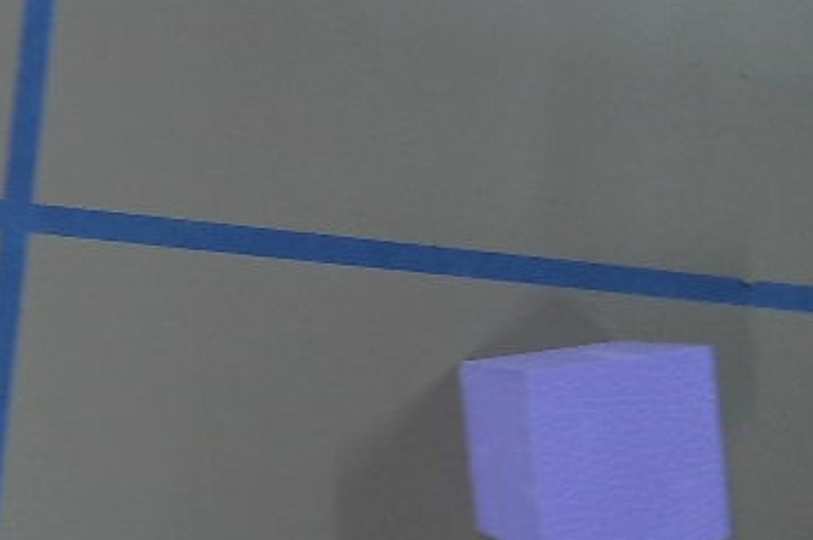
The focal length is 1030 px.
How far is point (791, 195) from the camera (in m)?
0.38
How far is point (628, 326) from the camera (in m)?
0.38
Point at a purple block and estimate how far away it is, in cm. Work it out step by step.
Position in the image: (592, 439)
Endpoints: (470, 467), (721, 439)
Apparent size = sqrt((721 - 470)^2 + (467 - 439)^2) = 253 px
True size: about 8.2 cm
Depth = focal length * true size / apparent size = 1030 * 8.2 / 253 = 33.4 cm
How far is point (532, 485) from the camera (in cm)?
31.1
